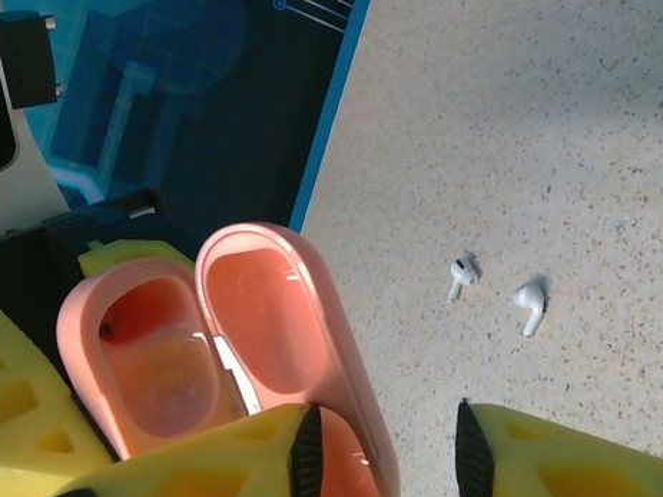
Which object, pixel (407, 334) or pixel (653, 45), has more distance to the camera?
Answer:
pixel (407, 334)
What's the depth of pixel (417, 344) in this frame? Round it.
Answer:
approximately 0.44 m
What's the distance to pixel (45, 128) from the camera position? Round it.
Answer:
approximately 0.66 m
